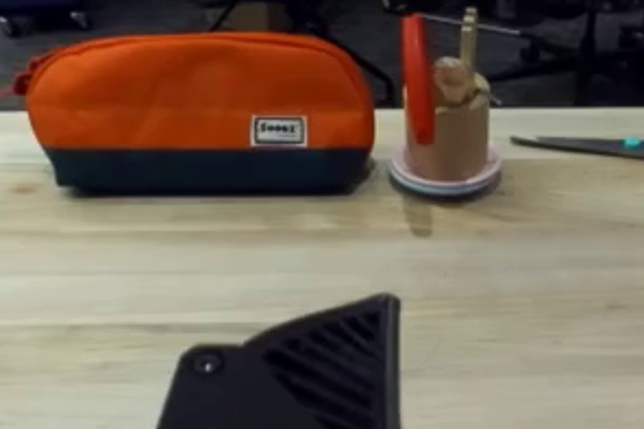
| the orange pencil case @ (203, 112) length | 23.0 cm |
